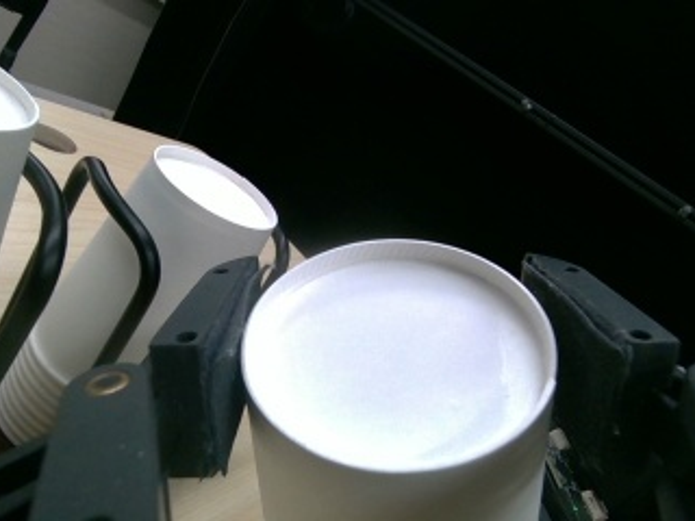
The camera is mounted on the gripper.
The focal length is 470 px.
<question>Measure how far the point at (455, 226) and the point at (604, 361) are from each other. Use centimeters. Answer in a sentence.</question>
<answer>The straight-line distance between the point at (455, 226) and the point at (604, 361) is 114.7 cm.</answer>
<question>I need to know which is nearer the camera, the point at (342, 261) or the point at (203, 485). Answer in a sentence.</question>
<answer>Of the two, the point at (342, 261) and the point at (203, 485), the one nearest the camera is the point at (342, 261).</answer>
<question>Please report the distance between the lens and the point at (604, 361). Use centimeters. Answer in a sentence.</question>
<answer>In camera coordinates, the point at (604, 361) has a depth of 7.4 cm.</answer>
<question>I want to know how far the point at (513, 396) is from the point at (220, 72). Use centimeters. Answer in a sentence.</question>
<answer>The distance separating the point at (513, 396) and the point at (220, 72) is roughly 154.8 cm.</answer>
